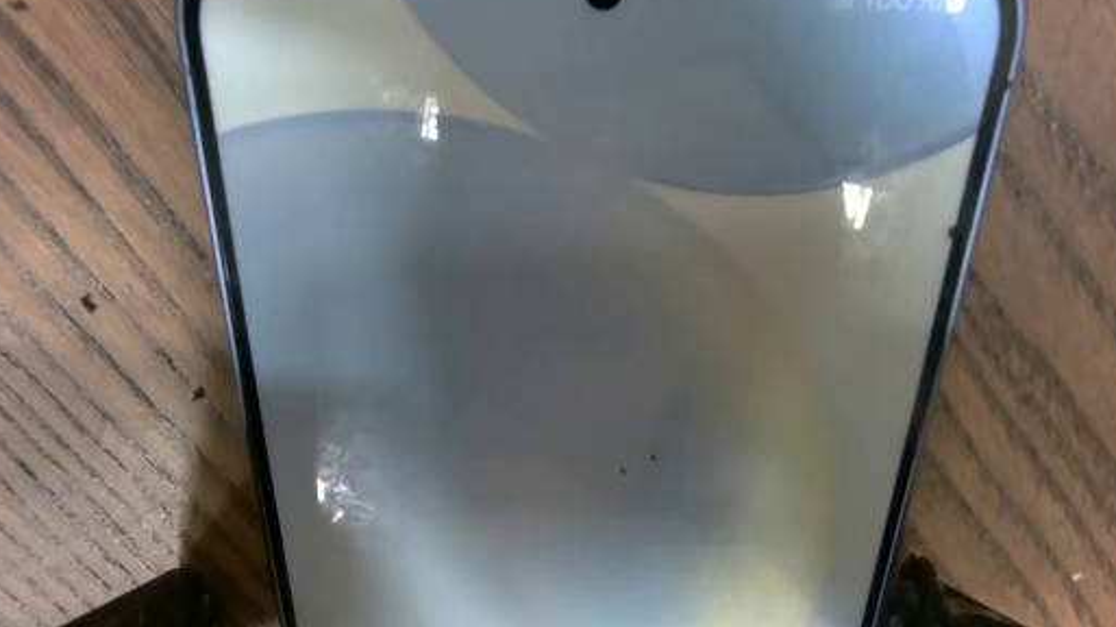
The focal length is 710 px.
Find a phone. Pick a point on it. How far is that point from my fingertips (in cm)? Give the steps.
Where the fingertips would meet: at (552, 610), depth ~ 9.5 cm
Phone: at (597, 188), depth ~ 7.3 cm
Ahead = object depth - fingertip depth = 7.3 - 9.5 = -2.2 cm
Right of the fingertips ~ 0.5 cm
Down from the fingertips ~ -5.1 cm
Distance = sqrt(ahead**2 + right**2 + down**2) = sqrt((-2.2)**2 + 0.5**2 + (-5.1)**2) = 5.6 cm
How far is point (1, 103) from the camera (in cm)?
7.3
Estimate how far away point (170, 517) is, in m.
0.092
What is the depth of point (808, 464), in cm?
8.7
